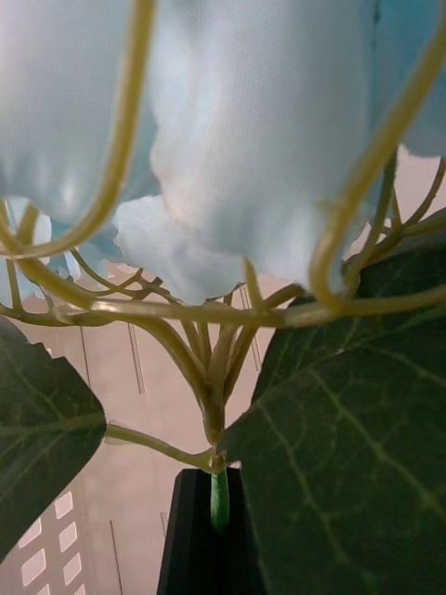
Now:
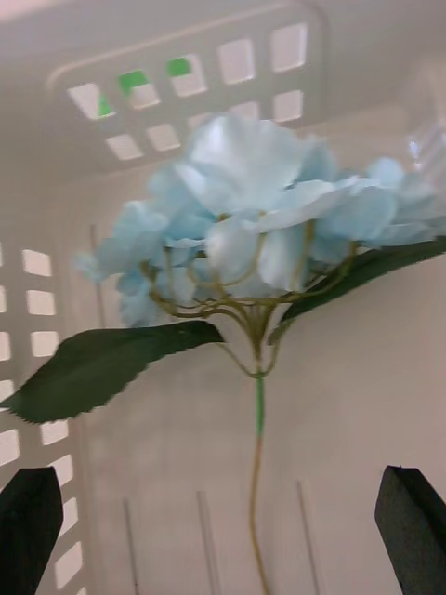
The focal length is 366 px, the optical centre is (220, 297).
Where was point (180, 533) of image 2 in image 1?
[149, 542]
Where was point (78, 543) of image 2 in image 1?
[78, 553]
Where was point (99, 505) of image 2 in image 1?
[92, 525]
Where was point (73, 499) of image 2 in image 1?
[74, 523]
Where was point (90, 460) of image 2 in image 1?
[85, 494]
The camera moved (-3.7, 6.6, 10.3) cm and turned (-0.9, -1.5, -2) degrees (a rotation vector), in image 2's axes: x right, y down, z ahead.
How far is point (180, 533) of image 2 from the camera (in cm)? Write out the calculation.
Same point in image 1: (149, 542)
Lens distortion: small
Without the rotation = (149, 542) rotated by (0.9, 1.5, 2) degrees = (151, 530)
Disparity in x = 151 - 180 = -29 px
Pixels from centre = 151 - 220 = -69 px
Depth = (focal length * move right - pixels from centre * move ahead) / disparity = (366 * (-3.7) - (-69) * 10.3) / (-29) = (-1354.2 - (-710.7)) / (-29) = -643.5 / (-29) = 22.2 cm
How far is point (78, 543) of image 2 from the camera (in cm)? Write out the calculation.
Same point in image 1: (78, 553)
Lens distortion: too large to triangulate
Estimated depth ≈ 21.7 cm
